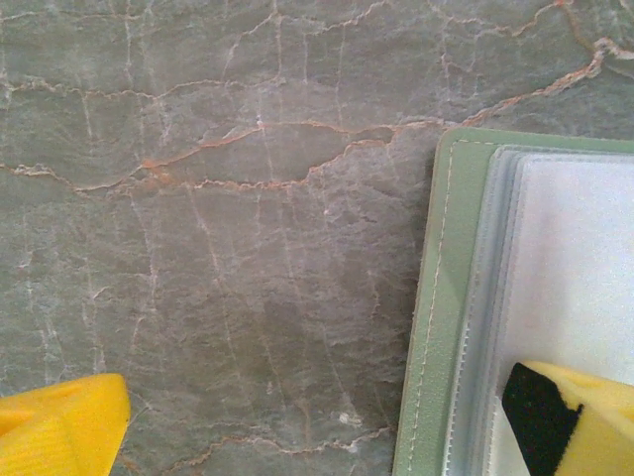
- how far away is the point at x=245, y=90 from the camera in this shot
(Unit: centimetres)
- 11.1cm, roughly.
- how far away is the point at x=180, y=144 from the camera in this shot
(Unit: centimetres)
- 11.5cm, roughly.
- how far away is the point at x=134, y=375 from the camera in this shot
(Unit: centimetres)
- 12.0cm, roughly.
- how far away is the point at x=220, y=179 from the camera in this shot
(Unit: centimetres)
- 11.3cm, roughly.
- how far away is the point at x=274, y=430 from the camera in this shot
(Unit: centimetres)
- 11.3cm, roughly.
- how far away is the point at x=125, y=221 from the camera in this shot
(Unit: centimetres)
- 11.8cm, roughly.
